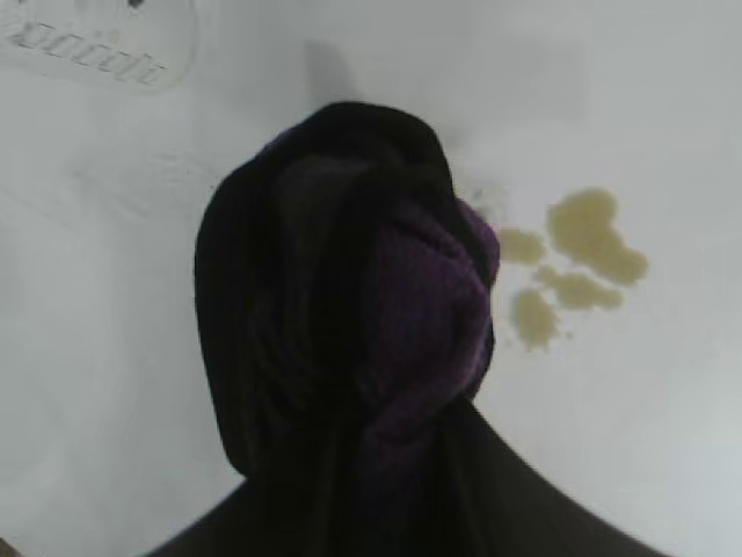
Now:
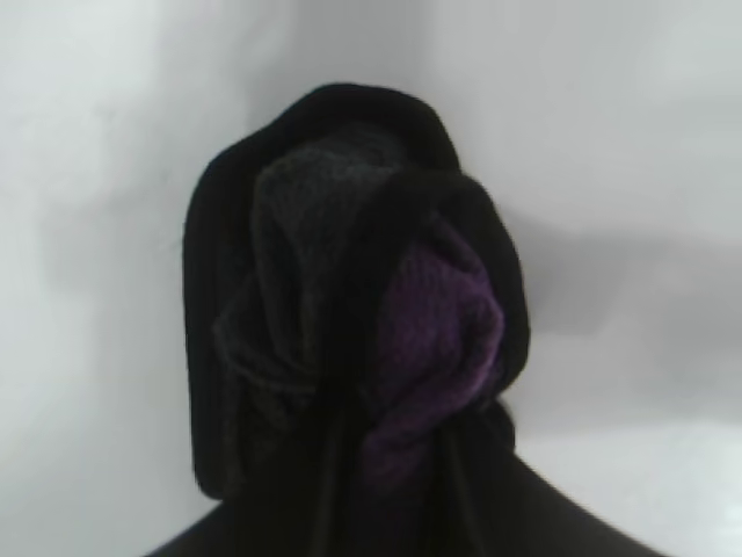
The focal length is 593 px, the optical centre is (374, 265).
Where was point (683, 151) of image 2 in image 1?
[487, 143]
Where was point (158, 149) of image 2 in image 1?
[206, 176]
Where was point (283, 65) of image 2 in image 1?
[276, 121]
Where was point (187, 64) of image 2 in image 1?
[220, 126]
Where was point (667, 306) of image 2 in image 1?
[492, 222]
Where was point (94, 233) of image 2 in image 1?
[170, 231]
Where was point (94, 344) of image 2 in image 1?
[175, 298]
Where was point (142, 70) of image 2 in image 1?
[193, 132]
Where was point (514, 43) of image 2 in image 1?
[398, 98]
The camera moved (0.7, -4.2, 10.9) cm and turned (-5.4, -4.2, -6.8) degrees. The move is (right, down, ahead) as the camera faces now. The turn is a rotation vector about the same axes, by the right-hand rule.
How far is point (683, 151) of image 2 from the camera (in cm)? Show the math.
Match in image 1: (487, 143)
Lens distortion: small
Corrected for the turn = (487, 143) rotated by (5.4, 4.2, 6.8) degrees = (554, 98)
Shift in x = 554 - 683 = -129 px
Pixels from centre = 554 - 374 = 180 px
Depth = (focal length * move right - pixels from centre * move ahead) / shift = (593 * 0.7 - 180 * 10.9) / (-129) = (415.1 - 1962) / (-129) = -1546.9 / (-129) = 12.0 cm
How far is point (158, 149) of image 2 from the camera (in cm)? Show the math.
Match in image 1: (206, 176)
Lens distortion: small
Corrected for the turn = (206, 176) rotated by (5.4, 4.2, 6.8) degrees = (264, 103)
Shift in x = 264 - 158 = 106 px
Pixels from centre = 264 - 374 = -110 px
Depth = (focal length * move right - pixels from centre * move ahead) / shift = (593 * 0.7 - (-110) * 10.9) / 106 = (415.1 - (-1199)) / 106 = 1614.1 / 106 = 15.2 cm
